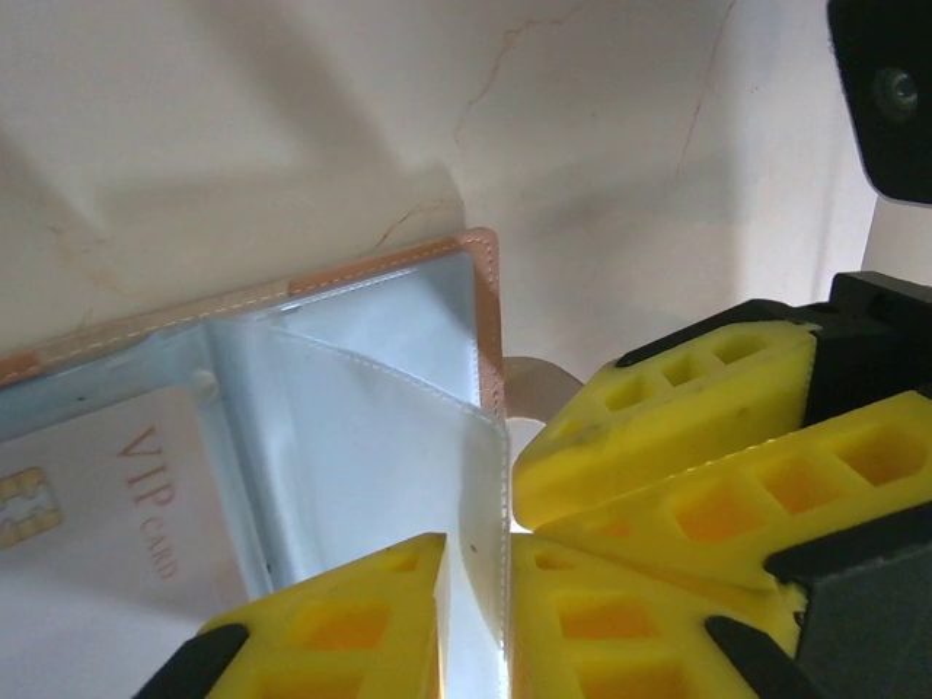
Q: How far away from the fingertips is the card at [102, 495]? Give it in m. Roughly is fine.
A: about 0.06 m
